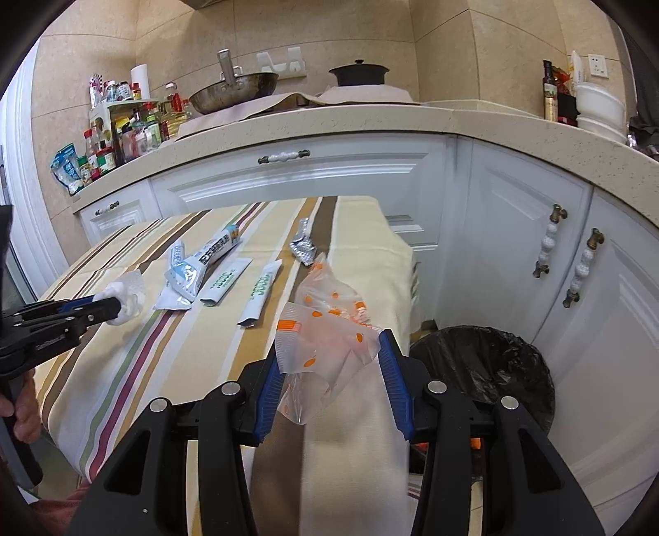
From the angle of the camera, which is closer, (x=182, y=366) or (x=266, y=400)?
(x=266, y=400)

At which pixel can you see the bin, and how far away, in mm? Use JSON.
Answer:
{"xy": [494, 370], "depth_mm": 373}

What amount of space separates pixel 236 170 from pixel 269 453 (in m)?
0.584

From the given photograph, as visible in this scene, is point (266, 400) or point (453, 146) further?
point (453, 146)

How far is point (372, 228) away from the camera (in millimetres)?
339

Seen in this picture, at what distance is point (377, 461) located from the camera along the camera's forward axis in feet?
0.363

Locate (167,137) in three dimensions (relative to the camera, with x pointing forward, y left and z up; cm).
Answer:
(69.0, 61.7, 52.2)

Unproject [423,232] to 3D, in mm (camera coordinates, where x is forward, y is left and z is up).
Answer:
(664, -250, 123)

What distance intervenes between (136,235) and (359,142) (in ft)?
1.882

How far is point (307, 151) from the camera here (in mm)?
506

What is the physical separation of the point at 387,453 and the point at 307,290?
0.123 meters

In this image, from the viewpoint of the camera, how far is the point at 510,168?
13.46 inches

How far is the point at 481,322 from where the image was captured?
0.523 m

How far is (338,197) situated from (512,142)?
0.341 m

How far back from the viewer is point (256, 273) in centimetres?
27.5

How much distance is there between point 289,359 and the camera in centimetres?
9.6

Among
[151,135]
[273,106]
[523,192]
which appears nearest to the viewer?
[523,192]

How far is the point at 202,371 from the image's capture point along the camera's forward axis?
169mm
